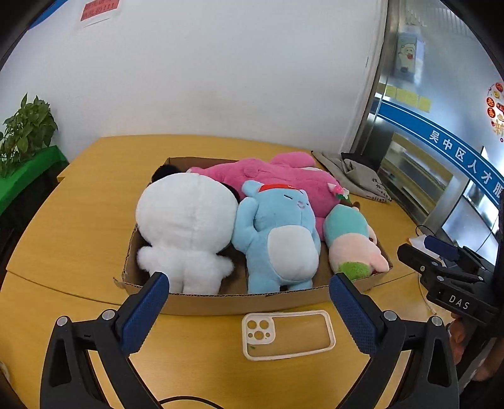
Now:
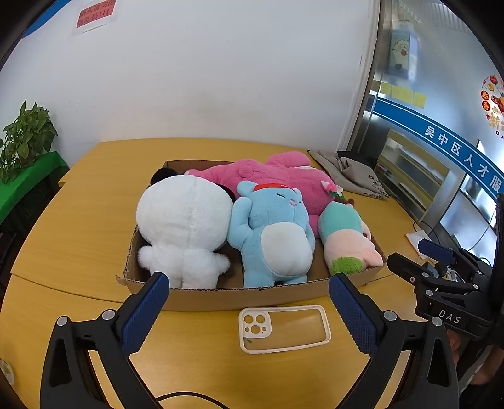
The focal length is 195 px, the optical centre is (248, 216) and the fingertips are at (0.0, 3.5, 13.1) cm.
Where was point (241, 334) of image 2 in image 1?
[244, 340]
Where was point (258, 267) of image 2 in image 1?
[263, 270]
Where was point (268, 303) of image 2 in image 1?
[272, 308]
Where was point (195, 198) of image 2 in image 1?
[199, 198]
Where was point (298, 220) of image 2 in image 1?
[305, 223]
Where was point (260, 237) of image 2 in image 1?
[266, 240]
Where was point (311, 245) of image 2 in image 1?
[317, 248]
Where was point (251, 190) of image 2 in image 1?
[257, 191]
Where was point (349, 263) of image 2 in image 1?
[356, 268]
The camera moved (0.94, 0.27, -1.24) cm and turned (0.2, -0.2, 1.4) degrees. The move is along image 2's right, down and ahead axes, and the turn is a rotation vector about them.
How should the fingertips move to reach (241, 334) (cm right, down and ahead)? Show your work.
In image 1: (244, 340)
Lens distortion: too large to triangulate
Depth by eye ≈ 24.4 cm
Right of the camera ≈ -1.1 cm
Down from the camera ≈ 17.0 cm
From the fingertips = (right, down, depth) - fingertips = (-1.1, 17.0, 24.4) - (0.0, 3.5, 13.1) = (-1.1, 13.5, 11.3) cm
If I closed now, would that point be between the fingertips? no
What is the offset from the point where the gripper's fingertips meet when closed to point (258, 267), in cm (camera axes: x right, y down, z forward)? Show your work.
In image 1: (263, 270)
Lens distortion: small
With the camera's turn undone = (263, 270) rotated by (-0.2, 0.2, -1.4) degrees = (265, 270)
Disparity in x = 265 - 258 = 7 px, too small to triangulate
Depth by eye ≈ 26.7 cm
Right of the camera = (x - centre x) · depth / focal length = (258 - 248) · 26.7 / 195 = 1.4 cm
Down from the camera = (y - centre y) · depth / focal length = (267 - 216) · 26.7 / 195 = 7.0 cm
From the fingertips = (right, down, depth) - fingertips = (1.4, 7.0, 26.7) - (0.0, 3.5, 13.1) = (1.4, 3.5, 13.6) cm
If I closed now, would that point be between the fingertips? no
